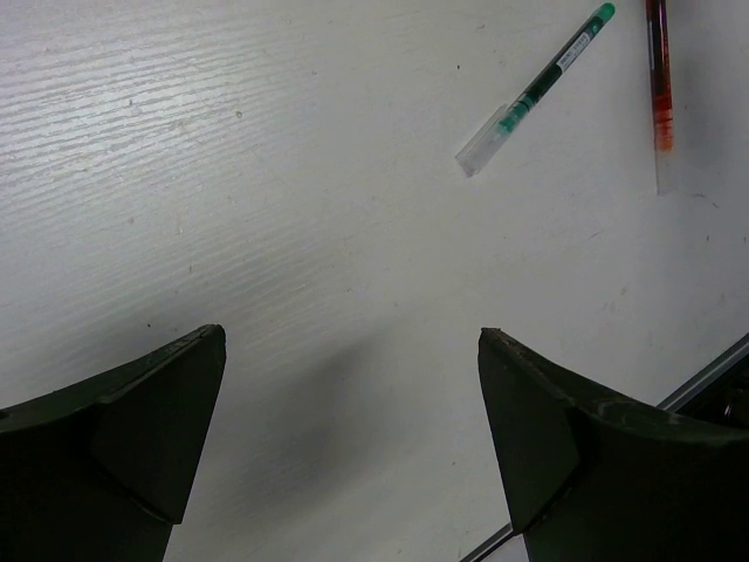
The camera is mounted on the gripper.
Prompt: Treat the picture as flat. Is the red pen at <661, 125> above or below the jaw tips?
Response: In the picture, the red pen at <661, 125> is above the jaw tips.

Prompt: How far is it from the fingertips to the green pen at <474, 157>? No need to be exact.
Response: Straight-line range from the fingertips to the green pen at <474, 157>: 6 inches.

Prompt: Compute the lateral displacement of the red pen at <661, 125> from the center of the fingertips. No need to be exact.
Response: Centering the tool tip on the red pen at <661, 125> calls for a sideways translation of 8 inches to the right.

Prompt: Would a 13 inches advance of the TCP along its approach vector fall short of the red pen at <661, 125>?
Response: No.

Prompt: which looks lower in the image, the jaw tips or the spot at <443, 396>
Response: In the image, the spot at <443, 396> appears lower than the jaw tips.

